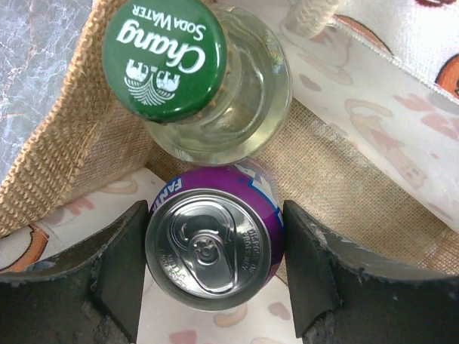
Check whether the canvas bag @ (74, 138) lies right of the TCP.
no
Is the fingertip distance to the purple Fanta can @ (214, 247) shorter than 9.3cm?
yes
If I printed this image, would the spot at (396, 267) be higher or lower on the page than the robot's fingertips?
lower
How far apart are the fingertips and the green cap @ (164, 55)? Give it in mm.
about 101mm
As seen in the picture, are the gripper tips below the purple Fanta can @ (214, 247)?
no
